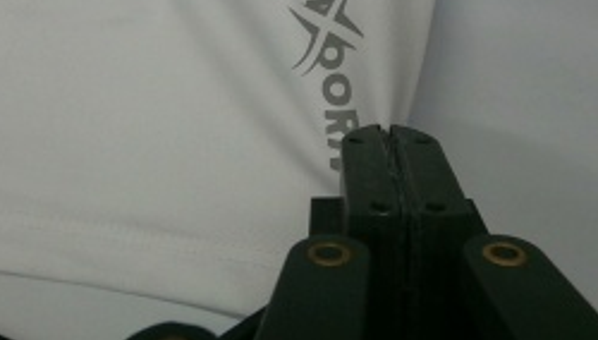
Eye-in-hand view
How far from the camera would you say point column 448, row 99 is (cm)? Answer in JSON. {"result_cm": 14.4}
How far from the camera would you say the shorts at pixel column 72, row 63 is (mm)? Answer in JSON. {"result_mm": 170}
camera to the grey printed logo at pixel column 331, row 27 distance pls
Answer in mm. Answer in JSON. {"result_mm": 140}
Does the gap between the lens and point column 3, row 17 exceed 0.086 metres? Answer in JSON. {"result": true}
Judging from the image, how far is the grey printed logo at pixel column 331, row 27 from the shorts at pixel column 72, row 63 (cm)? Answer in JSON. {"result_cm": 8.7}
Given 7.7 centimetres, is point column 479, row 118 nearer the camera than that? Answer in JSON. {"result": false}
